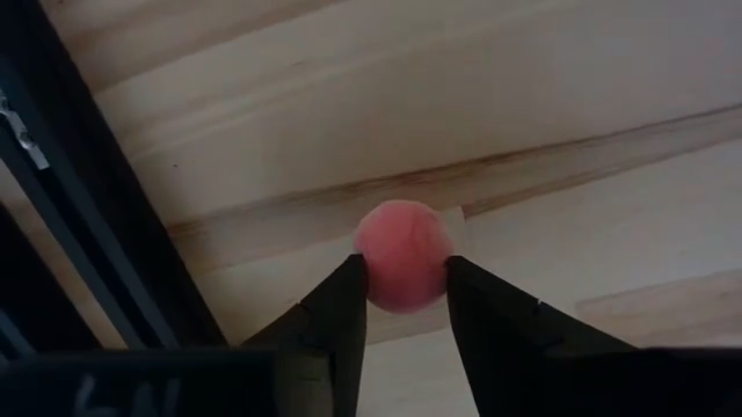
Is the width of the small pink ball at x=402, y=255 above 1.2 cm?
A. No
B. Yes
B
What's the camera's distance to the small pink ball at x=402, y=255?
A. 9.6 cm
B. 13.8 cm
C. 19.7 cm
A
